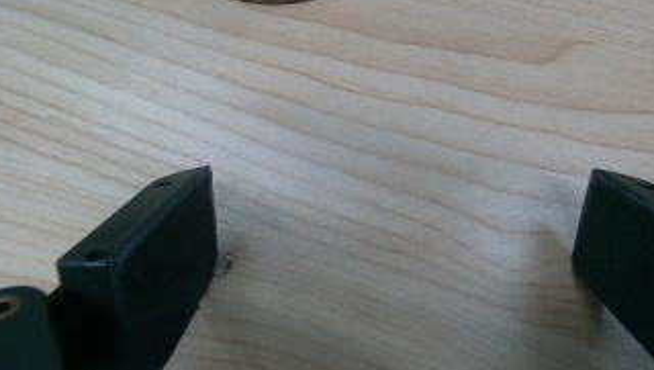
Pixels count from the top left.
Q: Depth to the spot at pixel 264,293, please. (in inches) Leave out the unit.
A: 3.9
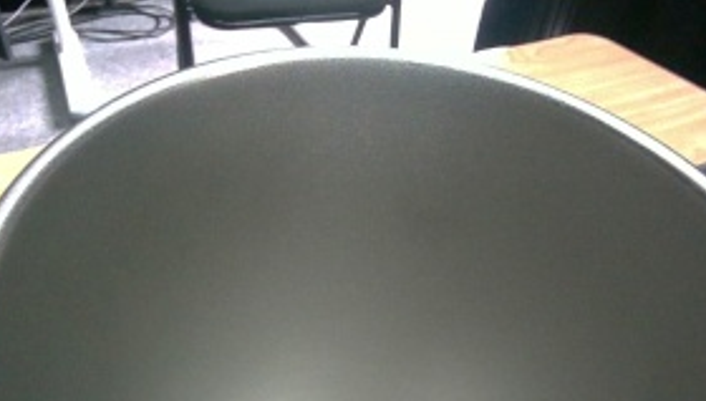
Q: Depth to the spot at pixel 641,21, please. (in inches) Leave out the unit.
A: 54.6
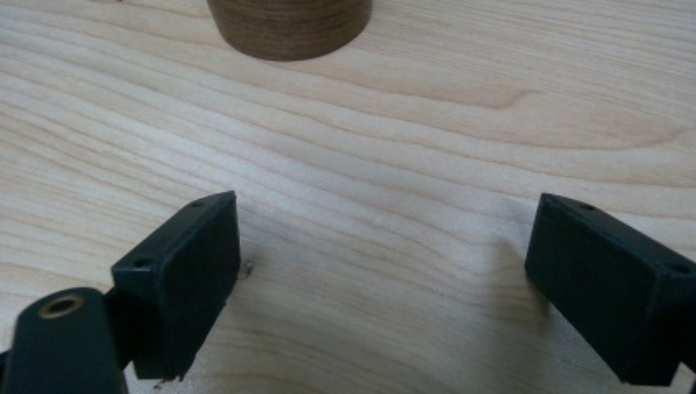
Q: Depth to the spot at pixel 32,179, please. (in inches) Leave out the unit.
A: 4.6
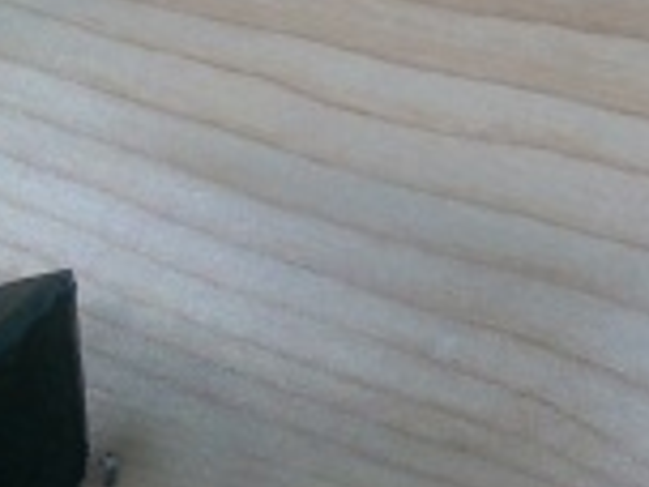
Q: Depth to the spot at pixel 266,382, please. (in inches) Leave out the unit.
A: 4.2
